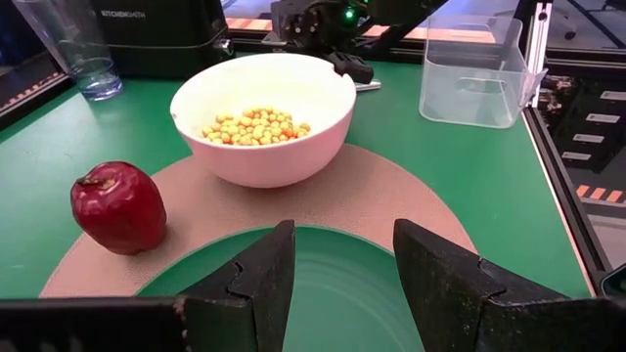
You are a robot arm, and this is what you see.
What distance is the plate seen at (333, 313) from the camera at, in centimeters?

23.7 cm

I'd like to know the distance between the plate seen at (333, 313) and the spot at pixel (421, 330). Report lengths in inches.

6.4 in

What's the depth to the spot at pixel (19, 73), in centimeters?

250.7 cm

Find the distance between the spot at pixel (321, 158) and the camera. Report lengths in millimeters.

304 mm

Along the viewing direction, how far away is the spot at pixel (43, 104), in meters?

0.504 m

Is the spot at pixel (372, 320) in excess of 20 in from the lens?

nope

